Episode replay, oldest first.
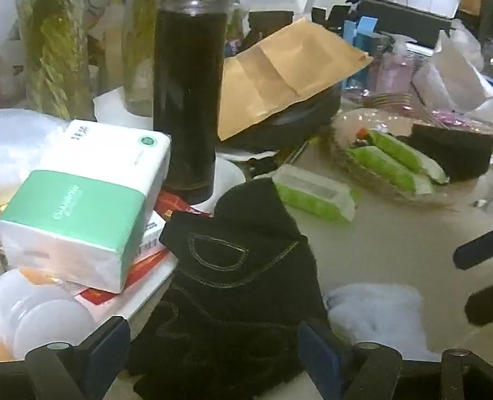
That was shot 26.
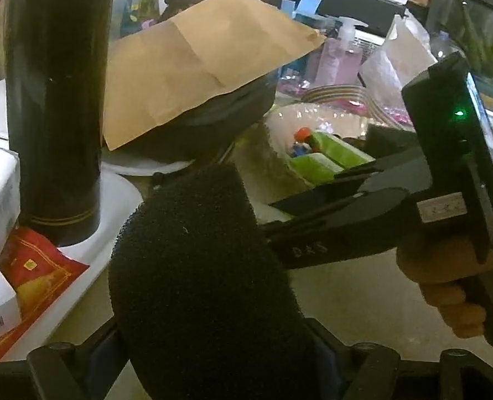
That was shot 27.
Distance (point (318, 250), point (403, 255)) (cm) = 5
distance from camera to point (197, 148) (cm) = 36
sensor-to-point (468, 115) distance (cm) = 16
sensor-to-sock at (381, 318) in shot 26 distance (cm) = 25
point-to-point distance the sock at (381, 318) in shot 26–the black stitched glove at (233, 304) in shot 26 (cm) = 10
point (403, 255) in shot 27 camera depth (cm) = 22
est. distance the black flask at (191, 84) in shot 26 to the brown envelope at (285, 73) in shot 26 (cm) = 16
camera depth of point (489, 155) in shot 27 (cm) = 17
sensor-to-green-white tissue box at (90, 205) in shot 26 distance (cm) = 26
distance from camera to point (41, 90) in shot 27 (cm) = 21
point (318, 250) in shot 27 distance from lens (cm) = 21
